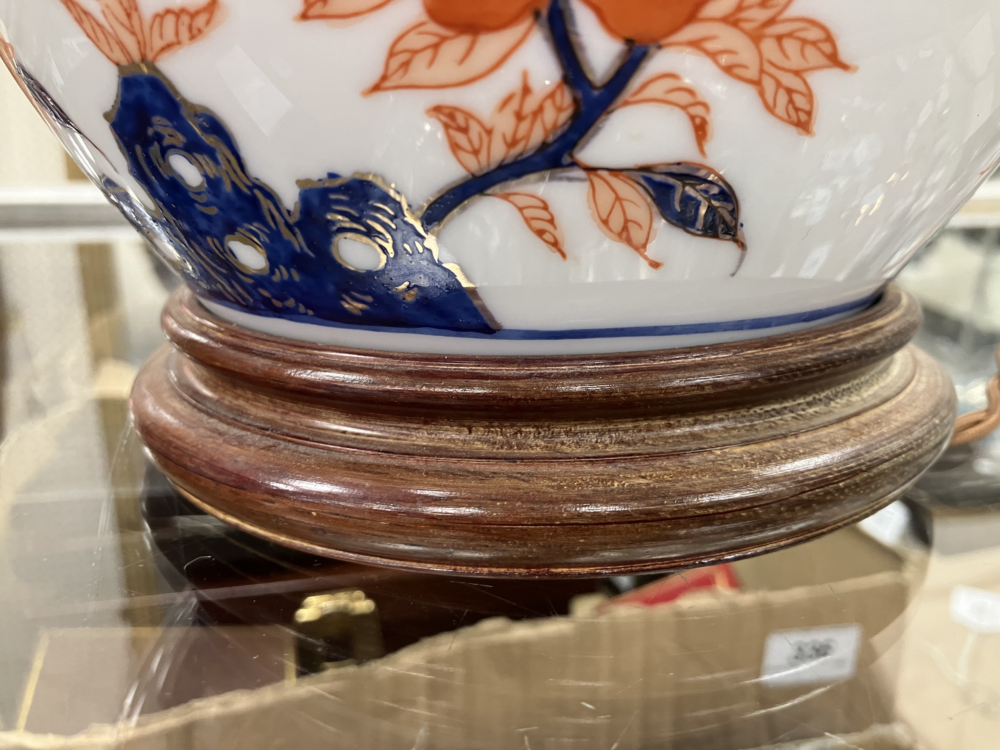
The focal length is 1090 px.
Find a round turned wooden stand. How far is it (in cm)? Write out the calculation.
Position in the image: (546, 442)
Endpoints: (150, 448), (948, 436)
Span in the image = √((948 - 150)² + (448 - 436)²) = 798 px
Actual span ≈ 18.5 cm
Distance = focal length · actual span / span in the image = 1090 · 18.5 / 798 = 25.3 cm
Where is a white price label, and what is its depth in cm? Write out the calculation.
Position in the image: (811, 655)
Endpoints: (760, 667), (860, 645)
Span in the image = √((860 - 760)² + (667 - 645)²) = 102 px
Actual span ≈ 2.4 cm
Distance = focal length · actual span / span in the image = 1090 · 2.4 / 102 = 25.6 cm
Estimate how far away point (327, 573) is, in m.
0.280
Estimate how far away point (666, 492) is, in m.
0.245
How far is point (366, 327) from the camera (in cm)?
25.2
